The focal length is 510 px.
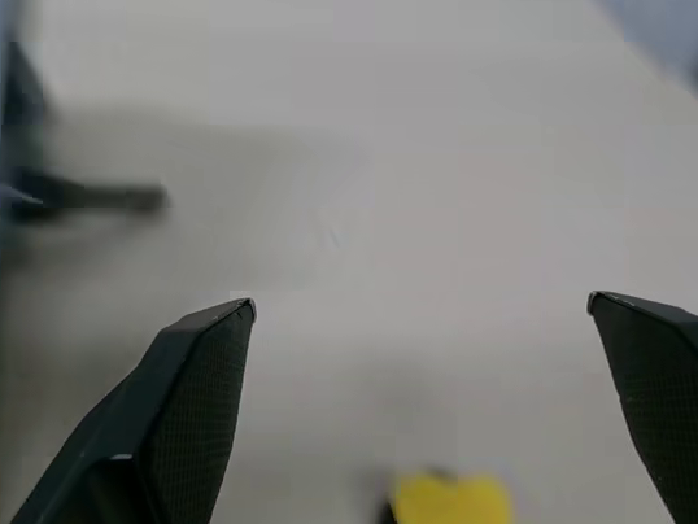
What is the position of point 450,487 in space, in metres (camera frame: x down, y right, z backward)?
(0.072, 0.032, -0.160)

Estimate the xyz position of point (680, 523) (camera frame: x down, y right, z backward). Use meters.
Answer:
(0.039, 0.049, -0.073)

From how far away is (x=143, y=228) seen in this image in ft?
0.743

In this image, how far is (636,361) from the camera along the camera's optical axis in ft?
0.279

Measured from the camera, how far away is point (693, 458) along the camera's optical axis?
7.0cm

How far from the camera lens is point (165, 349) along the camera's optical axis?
0.074 meters

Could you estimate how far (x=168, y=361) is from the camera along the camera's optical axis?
7.1 cm

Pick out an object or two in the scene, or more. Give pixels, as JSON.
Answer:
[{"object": "eraser", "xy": [449, 519]}]

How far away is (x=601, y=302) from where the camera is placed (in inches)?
3.88

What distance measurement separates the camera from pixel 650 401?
8.0 centimetres

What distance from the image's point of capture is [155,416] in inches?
2.50

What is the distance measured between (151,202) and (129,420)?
0.194 m

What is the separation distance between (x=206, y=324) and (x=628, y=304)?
0.072 m
